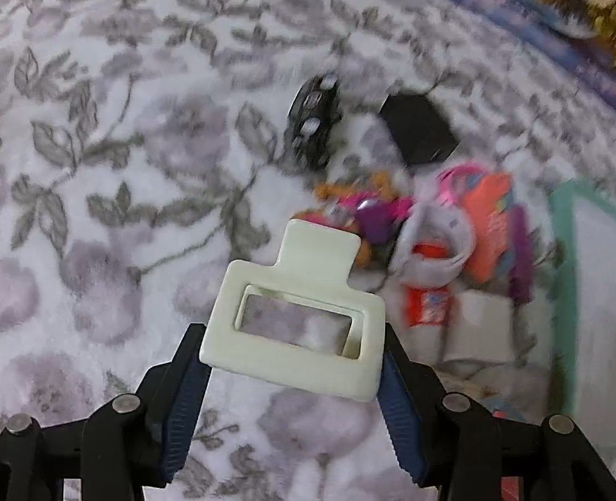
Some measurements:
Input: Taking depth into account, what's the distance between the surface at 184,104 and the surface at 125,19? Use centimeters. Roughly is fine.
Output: Just about 13 centimeters.
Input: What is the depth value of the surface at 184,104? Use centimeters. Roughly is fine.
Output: The camera is 24 centimeters from the surface at 184,104.
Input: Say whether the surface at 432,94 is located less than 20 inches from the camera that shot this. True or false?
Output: True.
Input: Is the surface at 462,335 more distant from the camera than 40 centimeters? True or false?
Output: False.
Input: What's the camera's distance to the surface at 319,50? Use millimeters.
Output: I'd estimate 286 millimeters.
